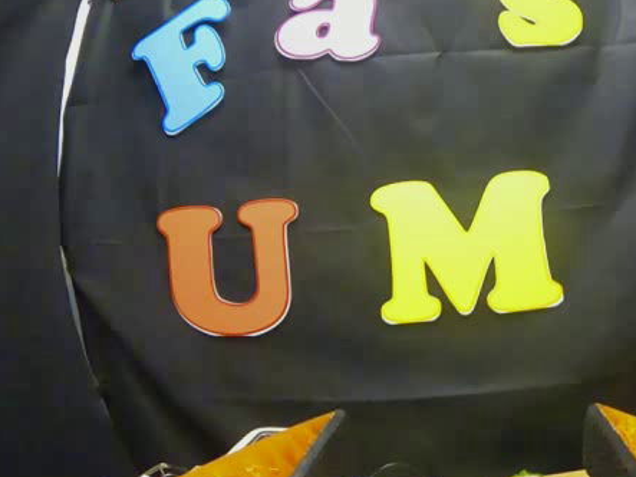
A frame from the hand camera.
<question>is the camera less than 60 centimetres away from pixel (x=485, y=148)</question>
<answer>nope</answer>
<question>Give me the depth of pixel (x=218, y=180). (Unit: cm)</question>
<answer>91.1</answer>
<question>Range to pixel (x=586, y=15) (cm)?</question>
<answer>71.9</answer>
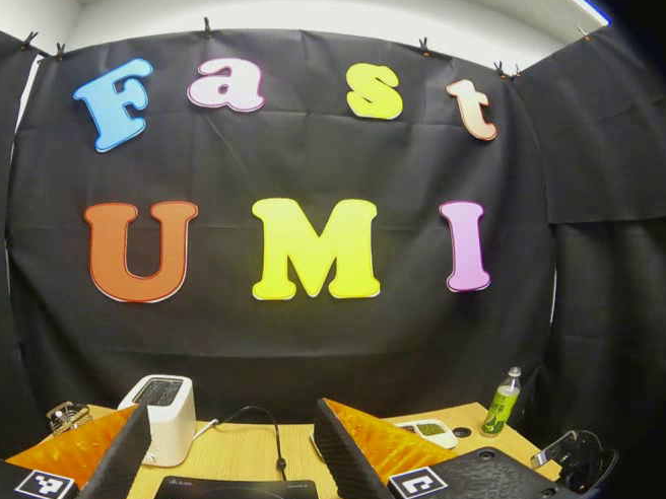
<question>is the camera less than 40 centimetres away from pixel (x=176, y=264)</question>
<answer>nope</answer>
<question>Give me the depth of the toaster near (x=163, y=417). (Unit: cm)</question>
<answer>42.4</answer>
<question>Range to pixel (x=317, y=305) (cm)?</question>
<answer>81.0</answer>
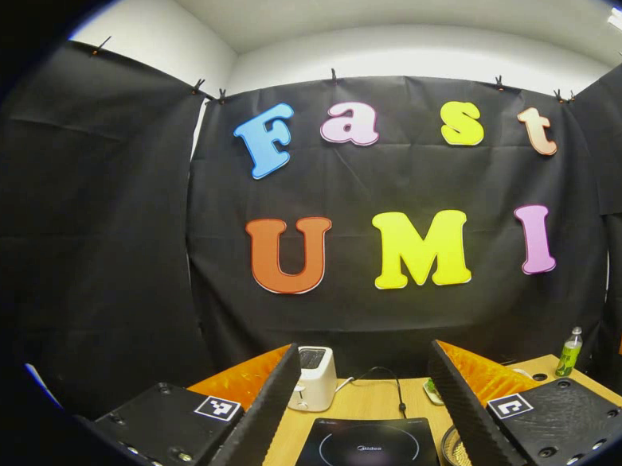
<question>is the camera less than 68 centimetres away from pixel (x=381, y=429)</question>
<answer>yep</answer>
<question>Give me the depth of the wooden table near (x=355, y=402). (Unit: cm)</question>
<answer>56.3</answer>
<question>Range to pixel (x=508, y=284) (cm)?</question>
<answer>67.0</answer>
